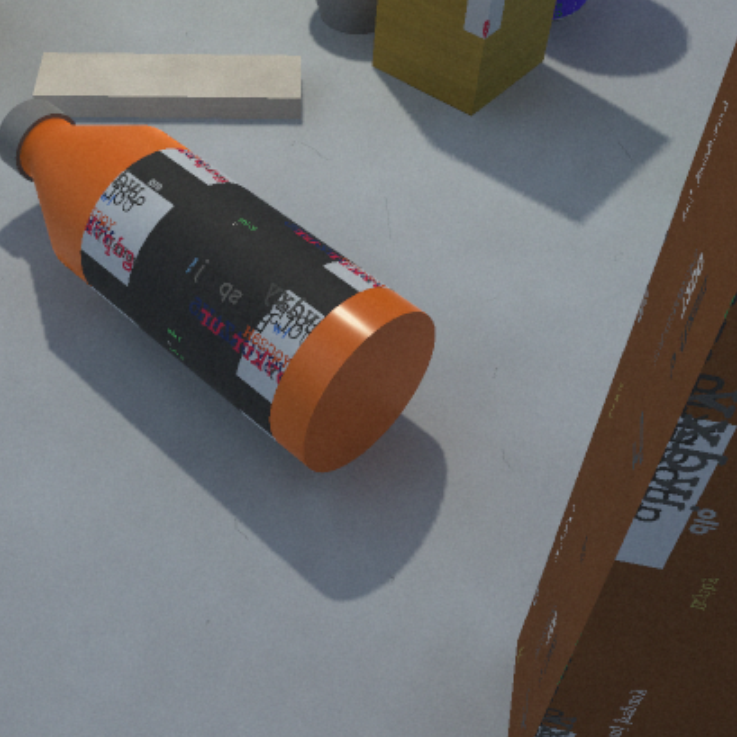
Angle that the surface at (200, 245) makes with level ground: 24°
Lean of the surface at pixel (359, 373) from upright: 0°
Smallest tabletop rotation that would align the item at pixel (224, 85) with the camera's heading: 83°
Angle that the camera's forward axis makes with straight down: 41°
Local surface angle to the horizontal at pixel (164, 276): 53°
